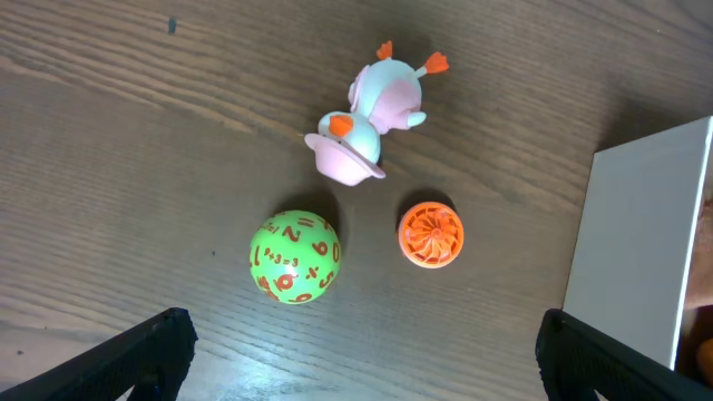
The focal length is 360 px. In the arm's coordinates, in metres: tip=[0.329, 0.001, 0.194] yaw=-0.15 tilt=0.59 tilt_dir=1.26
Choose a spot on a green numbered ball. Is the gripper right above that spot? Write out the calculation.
Green numbered ball: pixel (295, 250)
Where the gripper would land: (332, 278)
Error right in the image: about -0.025 m
Error up in the image: about 0.019 m
Image right, in the arm's axes = (cos(yaw), sin(yaw)) = (cos(-0.15), sin(-0.15)) = (0.989, -0.149)
Image up, in the arm's axes = (-sin(yaw), cos(yaw)) = (0.149, 0.989)
Move = error right * image right + error up * image up = -0.025 * (0.989, -0.149) + 0.019 * (0.149, 0.989) = (-0.022, 0.023) m
Goal = tip + move = (0.329, 0.001) + (-0.022, 0.023) = (0.307, 0.024) m
Length of the move = sqrt((-0.022)^2 + 0.023^2) = 0.032 m
Lined up (within 0.02 m)? 0.032 >= 0.02, so no
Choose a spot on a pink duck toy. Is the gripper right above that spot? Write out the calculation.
Pink duck toy: pixel (384, 89)
Where the gripper would land: (332, 278)
Error right in the image: about 0.035 m
Error up in the image: about 0.137 m
Image right, in the arm's axes = (cos(yaw), sin(yaw)) = (cos(-0.15), sin(-0.15)) = (0.989, -0.149)
Image up, in the arm's axes = (-sin(yaw), cos(yaw)) = (0.149, 0.989)
Move = error right * image right + error up * image up = 0.035 * (0.989, -0.149) + 0.137 * (0.149, 0.989) = (0.055, 0.130) m
Goal = tip + move = (0.329, 0.001) + (0.055, 0.130) = (0.384, 0.131) m
Length of the move = sqrt(0.055^2 + 0.130^2) = 0.141 m
Lined up (within 0.02 m)? 0.141 >= 0.02, so no
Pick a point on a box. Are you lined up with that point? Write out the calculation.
Box: pixel (625, 295)
Where the gripper would land: (332, 278)
Error right in the image: about 0.205 m
Error up in the image: about -0.011 m
Image right, in the arm's axes = (cos(yaw), sin(yaw)) = (cos(-0.15), sin(-0.15)) = (0.989, -0.149)
Image up, in the arm's axes = (-sin(yaw), cos(yaw)) = (0.149, 0.989)
Move = error right * image right + error up * image up = 0.205 * (0.989, -0.149) + (-0.011) * (0.149, 0.989) = (0.201, -0.041) m
Goal = tip + move = (0.329, 0.001) + (0.201, -0.041) = (0.530, -0.040) m
Length of the move = sqrt(0.201^2 + (-0.041)^2) = 0.205 m
Lined up (within 0.02 m)? 0.205 >= 0.02, so no
